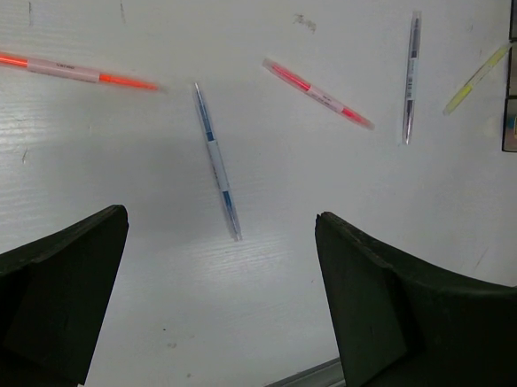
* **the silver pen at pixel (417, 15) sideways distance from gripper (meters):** 0.22 to the right
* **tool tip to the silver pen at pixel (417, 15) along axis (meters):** 0.32
